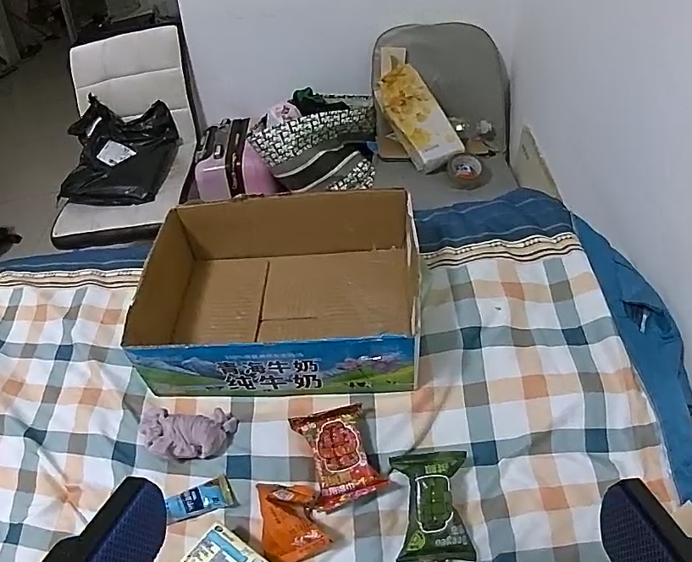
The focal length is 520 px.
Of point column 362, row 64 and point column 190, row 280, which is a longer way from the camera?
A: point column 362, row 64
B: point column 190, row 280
A
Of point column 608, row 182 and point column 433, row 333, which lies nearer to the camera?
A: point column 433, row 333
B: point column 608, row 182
A
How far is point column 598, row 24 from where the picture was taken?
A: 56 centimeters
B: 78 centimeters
B
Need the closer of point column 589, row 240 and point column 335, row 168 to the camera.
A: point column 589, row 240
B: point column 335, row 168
A
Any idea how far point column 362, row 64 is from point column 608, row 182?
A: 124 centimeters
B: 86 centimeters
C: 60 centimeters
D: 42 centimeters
B
